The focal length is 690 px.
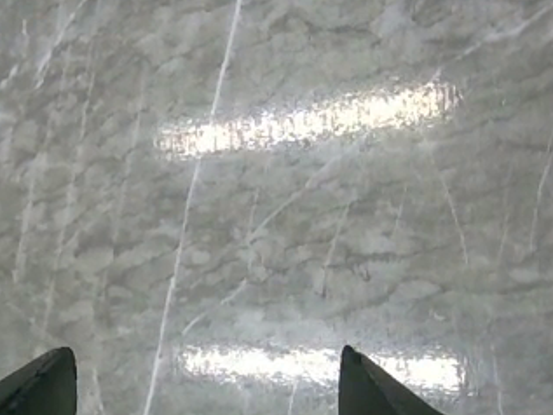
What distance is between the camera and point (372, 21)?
280 millimetres

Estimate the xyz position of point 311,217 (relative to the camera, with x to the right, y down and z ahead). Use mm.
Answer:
(14, 5, 296)

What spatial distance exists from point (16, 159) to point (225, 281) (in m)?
0.148

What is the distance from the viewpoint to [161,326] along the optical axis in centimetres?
33.6

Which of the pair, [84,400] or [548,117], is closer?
[548,117]

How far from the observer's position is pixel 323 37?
0.290m

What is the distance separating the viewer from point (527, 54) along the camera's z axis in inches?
10.02

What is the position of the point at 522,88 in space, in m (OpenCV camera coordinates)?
(0.087, -0.042, 0.255)

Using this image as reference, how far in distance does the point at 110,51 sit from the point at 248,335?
0.508 feet

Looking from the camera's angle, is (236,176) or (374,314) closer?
(374,314)

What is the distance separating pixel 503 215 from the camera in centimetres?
26.0

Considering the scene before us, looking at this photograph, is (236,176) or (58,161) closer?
(236,176)

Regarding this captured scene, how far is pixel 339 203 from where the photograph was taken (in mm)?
290

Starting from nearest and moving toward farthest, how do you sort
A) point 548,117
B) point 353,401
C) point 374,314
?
1. point 353,401
2. point 548,117
3. point 374,314

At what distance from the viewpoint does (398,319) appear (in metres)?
0.279

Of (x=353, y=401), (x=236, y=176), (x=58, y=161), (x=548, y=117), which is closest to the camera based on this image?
(x=353, y=401)

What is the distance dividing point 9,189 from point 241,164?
0.153 meters

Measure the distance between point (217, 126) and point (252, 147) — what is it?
0.021 meters

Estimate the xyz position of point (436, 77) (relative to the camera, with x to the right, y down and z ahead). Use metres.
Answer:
(0.060, -0.048, 0.269)

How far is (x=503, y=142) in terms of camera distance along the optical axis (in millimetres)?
259

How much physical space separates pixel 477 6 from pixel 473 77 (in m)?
0.025

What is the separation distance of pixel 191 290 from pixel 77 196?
0.084 meters

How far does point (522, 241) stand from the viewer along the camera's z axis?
0.843ft
